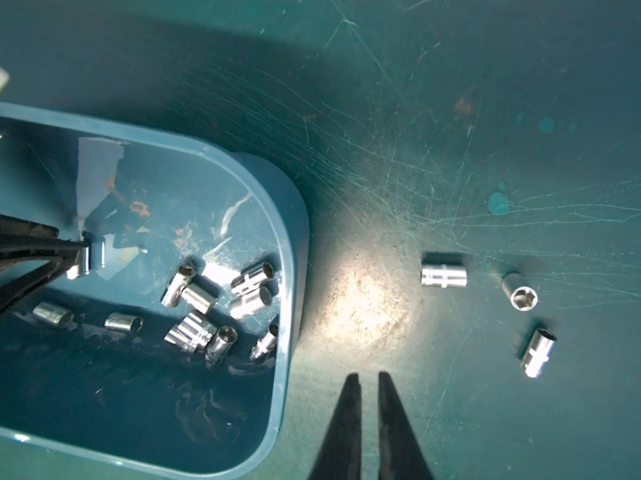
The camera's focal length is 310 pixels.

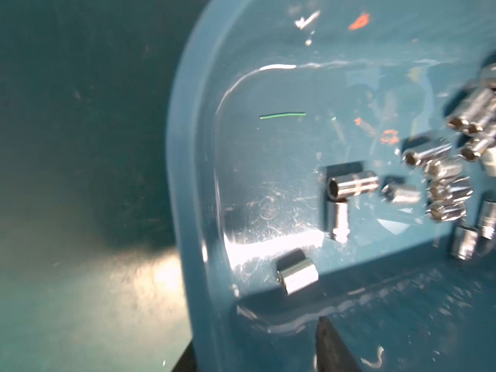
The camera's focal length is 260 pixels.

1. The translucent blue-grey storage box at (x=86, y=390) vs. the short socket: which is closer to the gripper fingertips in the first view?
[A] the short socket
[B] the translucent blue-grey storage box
A
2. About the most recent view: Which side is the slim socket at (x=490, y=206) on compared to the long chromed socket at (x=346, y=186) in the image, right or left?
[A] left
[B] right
B
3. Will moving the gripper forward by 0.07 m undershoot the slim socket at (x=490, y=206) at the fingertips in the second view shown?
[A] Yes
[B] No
A
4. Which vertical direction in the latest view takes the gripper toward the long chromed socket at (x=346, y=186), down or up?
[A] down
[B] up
B
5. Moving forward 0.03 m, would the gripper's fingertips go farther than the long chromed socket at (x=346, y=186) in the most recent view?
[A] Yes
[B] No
B
